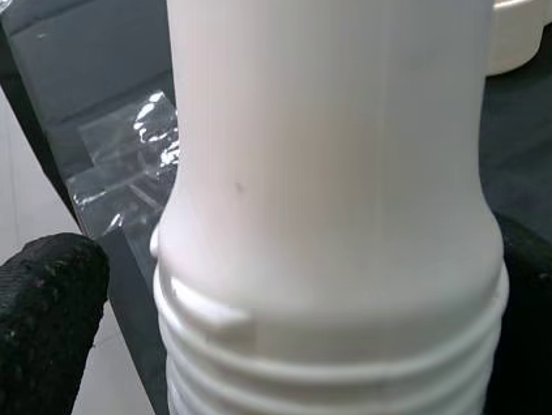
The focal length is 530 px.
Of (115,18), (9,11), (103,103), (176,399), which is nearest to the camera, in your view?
(176,399)

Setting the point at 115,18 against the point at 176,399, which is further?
the point at 115,18

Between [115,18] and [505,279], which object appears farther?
[115,18]

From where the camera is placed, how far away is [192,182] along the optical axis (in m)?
0.066

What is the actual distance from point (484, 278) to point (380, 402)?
0.019 m

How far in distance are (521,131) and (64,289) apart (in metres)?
0.194

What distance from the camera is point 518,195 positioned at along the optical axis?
191 mm

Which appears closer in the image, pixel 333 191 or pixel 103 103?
pixel 333 191

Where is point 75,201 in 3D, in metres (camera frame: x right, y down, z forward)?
(-0.096, -0.003, 0.244)

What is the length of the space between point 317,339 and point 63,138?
0.863 feet

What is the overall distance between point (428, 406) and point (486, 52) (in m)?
0.042

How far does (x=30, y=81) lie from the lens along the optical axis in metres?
0.354

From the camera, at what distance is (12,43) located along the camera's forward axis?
416 mm

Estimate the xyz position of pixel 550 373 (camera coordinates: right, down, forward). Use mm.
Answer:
(34, 21, 69)

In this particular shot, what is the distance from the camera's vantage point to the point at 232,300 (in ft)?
0.209

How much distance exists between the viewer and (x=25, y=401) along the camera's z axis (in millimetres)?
62

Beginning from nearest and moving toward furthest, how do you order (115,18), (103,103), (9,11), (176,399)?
(176,399)
(103,103)
(115,18)
(9,11)

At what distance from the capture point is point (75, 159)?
0.269 m

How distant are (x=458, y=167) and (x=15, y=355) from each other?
57mm

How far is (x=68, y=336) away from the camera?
0.075 meters

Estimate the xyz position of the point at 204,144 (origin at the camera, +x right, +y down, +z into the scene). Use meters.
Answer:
(-0.009, -0.008, 0.063)

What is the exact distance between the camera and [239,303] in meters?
0.063
